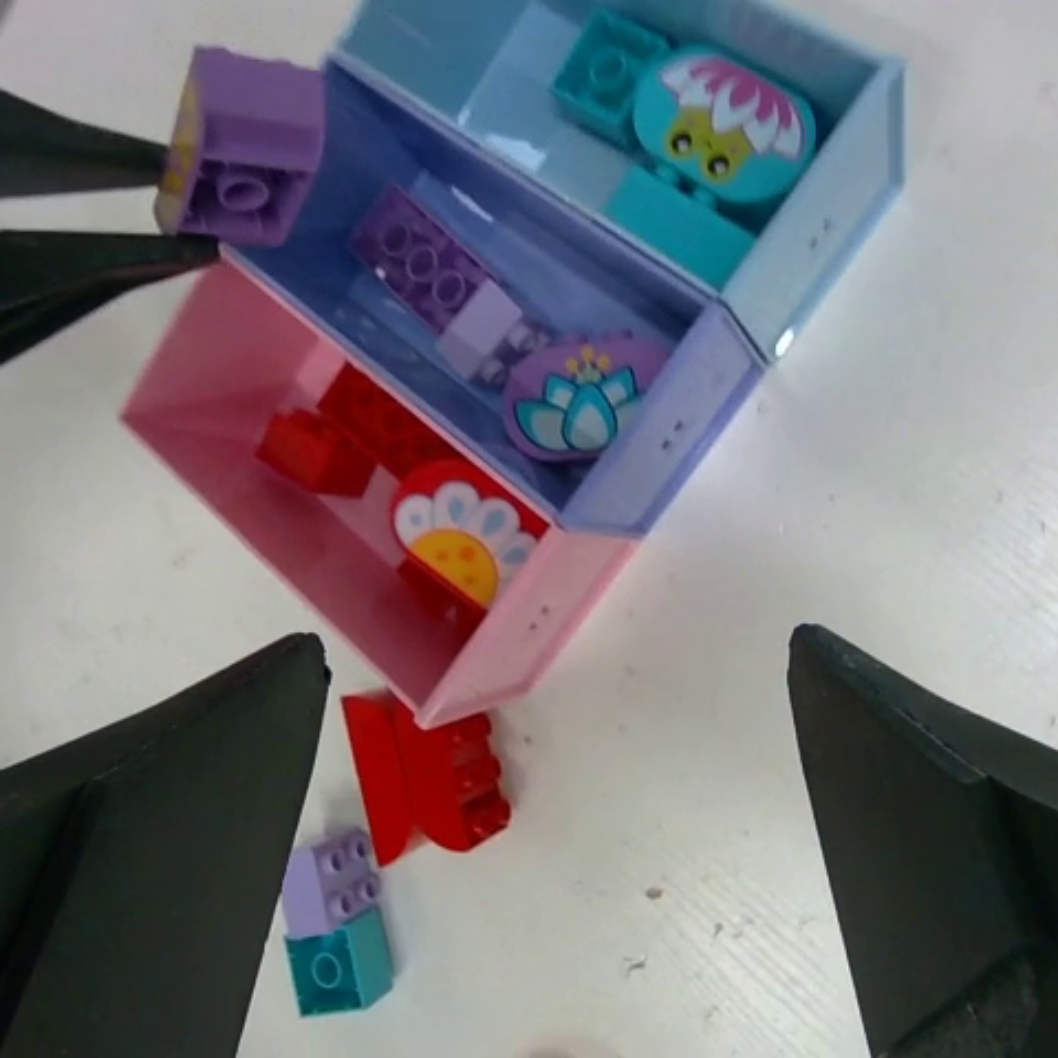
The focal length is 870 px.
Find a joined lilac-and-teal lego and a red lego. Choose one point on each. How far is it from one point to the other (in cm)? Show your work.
Joined lilac-and-teal lego: pixel (329, 920), depth: about 32.1 cm
Red lego: pixel (428, 776), depth: about 30.6 cm
Offset across the image: about 7.0 cm
Depth offset = 32.1 - 30.6 = 1.5 cm
Total distance = sqrt(offset across the image^2 + depth offset^2) = sqrt(7.0^2 + 1.5^2) = 7.2 cm
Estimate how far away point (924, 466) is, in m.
0.280
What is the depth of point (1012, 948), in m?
0.071
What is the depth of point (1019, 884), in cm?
6.9
